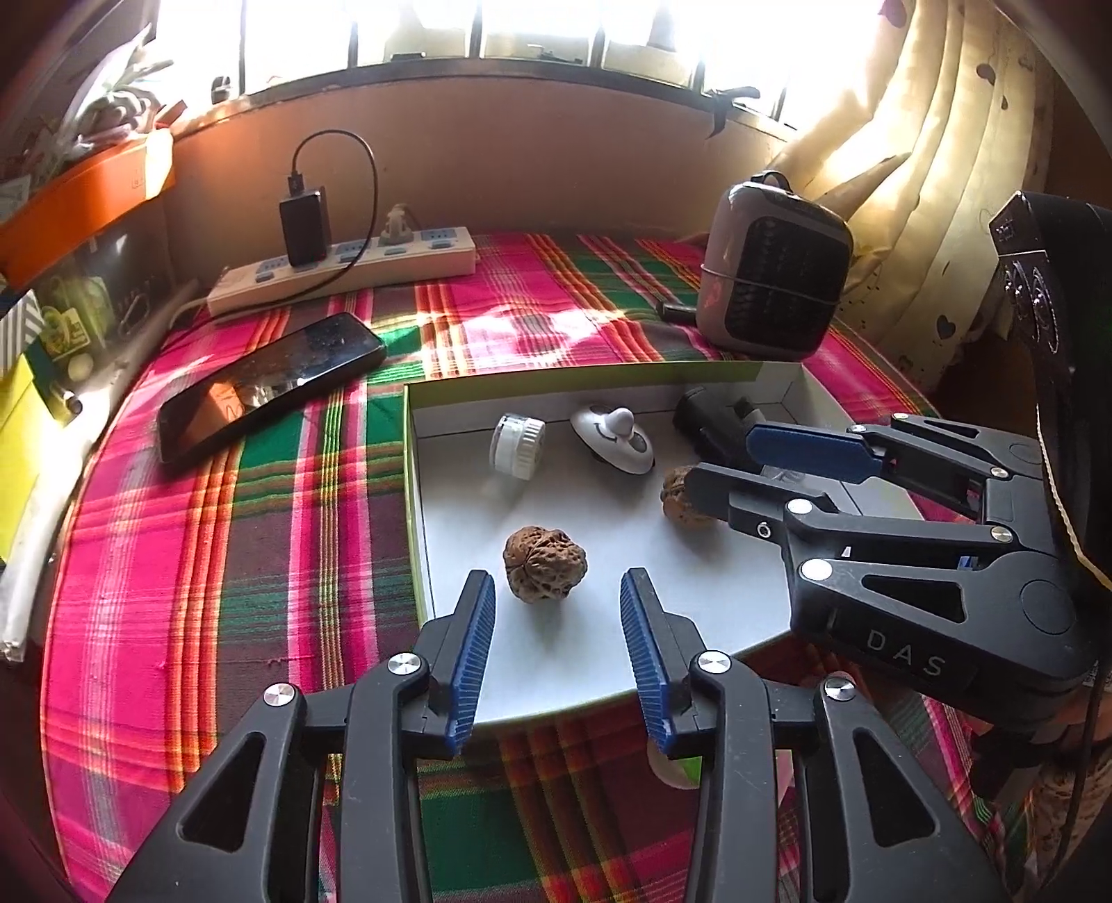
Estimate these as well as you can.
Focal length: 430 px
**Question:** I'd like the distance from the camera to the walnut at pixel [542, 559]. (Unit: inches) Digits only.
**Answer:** 5.4

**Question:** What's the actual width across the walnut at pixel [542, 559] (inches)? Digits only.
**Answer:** 1.1

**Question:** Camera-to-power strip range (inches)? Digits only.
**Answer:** 12.6

